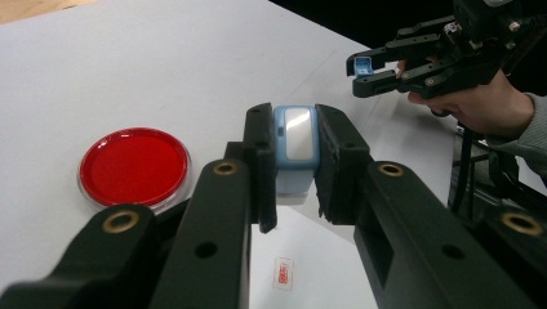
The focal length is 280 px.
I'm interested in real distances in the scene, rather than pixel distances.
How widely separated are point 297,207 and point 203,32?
0.280m

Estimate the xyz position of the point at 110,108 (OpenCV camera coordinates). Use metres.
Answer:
(-0.153, -0.043, 0.260)

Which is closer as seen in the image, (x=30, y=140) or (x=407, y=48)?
(x=30, y=140)

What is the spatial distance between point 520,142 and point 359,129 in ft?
0.533

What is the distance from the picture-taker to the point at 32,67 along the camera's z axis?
10.62 inches

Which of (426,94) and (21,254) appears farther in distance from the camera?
(426,94)

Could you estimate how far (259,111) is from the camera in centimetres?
10.8

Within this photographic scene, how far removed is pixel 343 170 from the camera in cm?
8.5

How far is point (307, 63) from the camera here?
390 millimetres

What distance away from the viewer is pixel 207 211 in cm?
6.3

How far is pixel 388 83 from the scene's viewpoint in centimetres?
26.7

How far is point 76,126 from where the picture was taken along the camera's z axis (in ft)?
0.783

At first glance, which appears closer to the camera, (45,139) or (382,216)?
(382,216)

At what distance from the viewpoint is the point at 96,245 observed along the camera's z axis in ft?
0.176

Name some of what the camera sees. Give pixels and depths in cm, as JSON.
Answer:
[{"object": "box", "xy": [294, 146], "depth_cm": 10.1}]

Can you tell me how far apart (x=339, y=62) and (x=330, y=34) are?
8.3 centimetres

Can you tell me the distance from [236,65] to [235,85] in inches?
1.64

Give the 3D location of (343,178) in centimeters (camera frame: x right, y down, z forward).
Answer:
(2.2, 0.7, 8.6)
